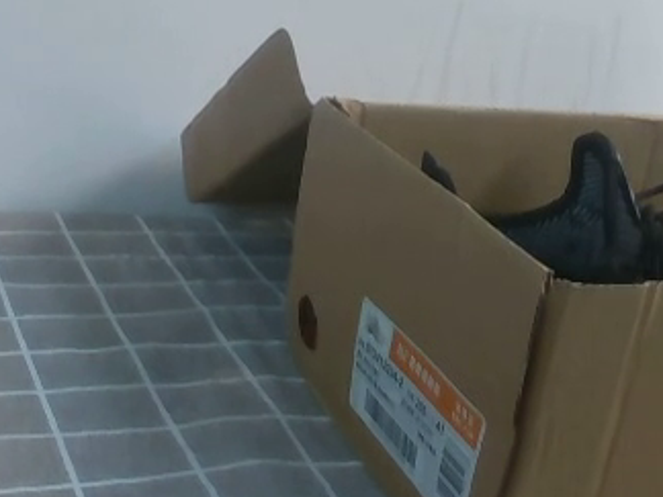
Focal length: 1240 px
[request] Which one is closer up, the surface at (355,43) or the surface at (281,391)?
A) the surface at (355,43)
B) the surface at (281,391)
[reply] B
[request] I want to know how far the surface at (438,275) is from the camera.
A) 447 mm
B) 272 mm
C) 736 mm
D) 1209 mm
[reply] A
[request] Which is at a greater distance from the camera, the surface at (541,133) or the surface at (443,416)?
A) the surface at (443,416)
B) the surface at (541,133)
[reply] B
[request] distance from camera to the surface at (318,123)?
A) 785 mm
B) 558 mm
[reply] B
[request] How far does the camera sit from the surface at (322,117)?
A) 1284 mm
B) 554 mm
C) 364 mm
D) 843 mm
[reply] B
[request] For the log: distance between the surface at (443,416) and the surface at (318,123)?
A) 246 mm
B) 170 mm
[reply] B
